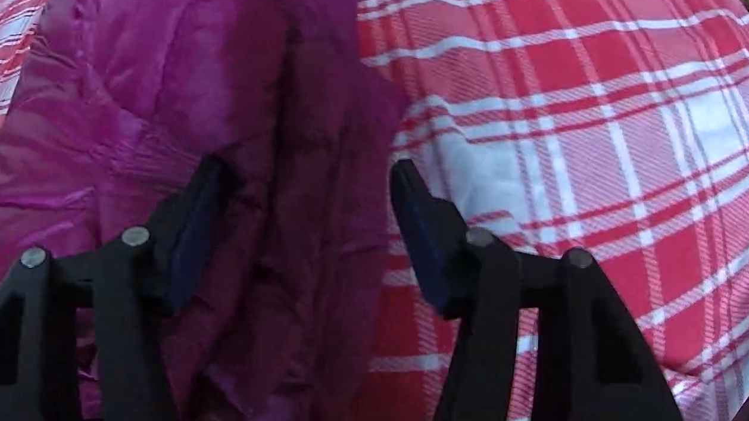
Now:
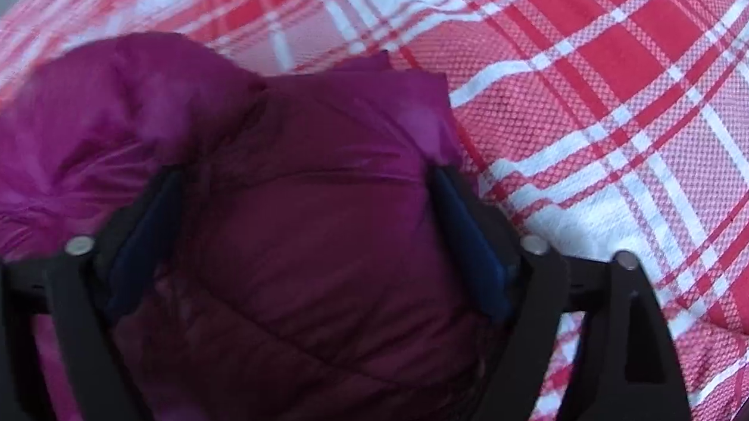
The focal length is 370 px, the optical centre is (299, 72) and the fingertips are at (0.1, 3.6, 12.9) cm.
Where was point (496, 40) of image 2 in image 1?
[468, 22]
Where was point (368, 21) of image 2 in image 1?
out of view
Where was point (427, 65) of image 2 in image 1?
[412, 26]
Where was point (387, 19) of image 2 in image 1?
out of view
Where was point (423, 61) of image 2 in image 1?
[410, 22]
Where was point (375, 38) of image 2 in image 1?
out of view
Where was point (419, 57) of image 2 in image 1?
[409, 19]
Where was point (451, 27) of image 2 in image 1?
[438, 5]
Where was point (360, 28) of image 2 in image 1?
out of view
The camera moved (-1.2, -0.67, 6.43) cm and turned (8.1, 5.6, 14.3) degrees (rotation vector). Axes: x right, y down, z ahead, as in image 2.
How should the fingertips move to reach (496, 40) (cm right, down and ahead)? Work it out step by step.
In image 1: (468, 22)
Lens distortion: large, but it has little effect on this depth
Without the rotation = (468, 22) rotated by (-8.1, -5.6, -14.3) degrees = (414, 41)
Parallax in x = 414 - 496 = -82 px
Pixels from centre = 414 - 299 = 115 px
Depth = (focal length * move right - pixels from centre * move ahead) / parallax = (370 * (-1.2) - 115 * 6.43) / (-82) = (-444 - 739.45) / (-82) = -1183.45 / (-82) = 14.4 cm
Right of the camera: about 8.6 cm
Down from the camera: about -1.4 cm
From the fingertips = (right, down, depth) - fingertips = (8.6, -1.4, 14.4) - (0.1, 3.6, 12.9) = (8.5, -5.0, 1.5) cm
Between the fingers? no
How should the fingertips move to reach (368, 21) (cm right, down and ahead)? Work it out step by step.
In image 1: out of view, so can't triangulate
Depth by eye: about 18.0 cm
Right of the camera = (x - centre x) * depth / focal length = (368 - 299) * 18.0 / 370 = 3.4 cm
Down from the camera = (y - centre y) * depth / focal length = (21 - 72) * 18.0 / 370 = -2.5 cm
From the fingertips = (right, down, depth) - fingertips = (3.4, -2.5, 18.0) - (0.1, 3.6, 12.9) = (3.3, -6.1, 5.1) cm
Between the fingers? no
